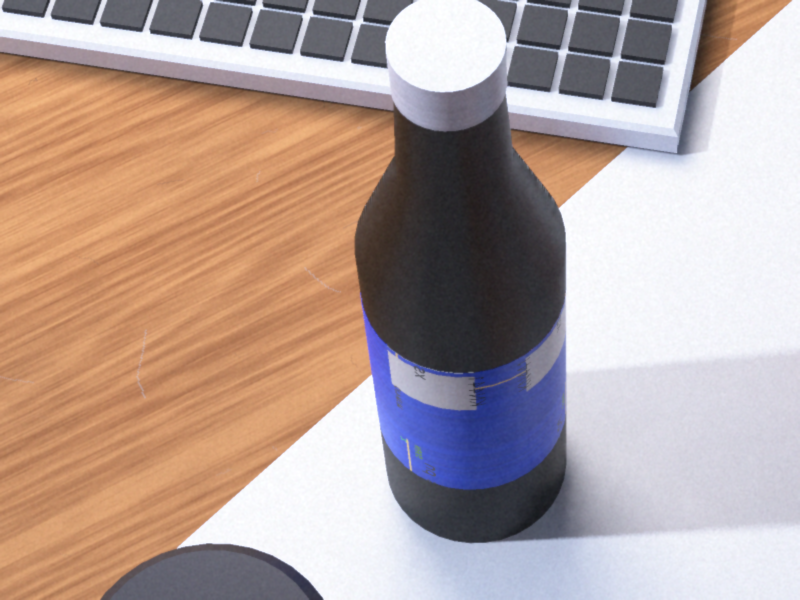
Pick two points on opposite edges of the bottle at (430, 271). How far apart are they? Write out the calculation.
Actual size ≈ 5.8 cm
Endpoints: (357, 273), (565, 269)
Size in pixels = √((565 − 357)² + (273 − 269)²) = 208 px
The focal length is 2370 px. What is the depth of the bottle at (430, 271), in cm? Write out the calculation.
Distance from the camera = focal length × actual size / size in pixels = 2370 × 5.8 / 208 = 66.1 cm
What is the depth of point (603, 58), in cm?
84.8
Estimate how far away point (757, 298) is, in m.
0.81
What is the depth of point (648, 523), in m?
0.77
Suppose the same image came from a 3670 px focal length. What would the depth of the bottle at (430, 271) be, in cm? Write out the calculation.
Distance from the camera = focal length × actual size / size in pixels = 3670 × 5.8 / 208 = 102.3 cm
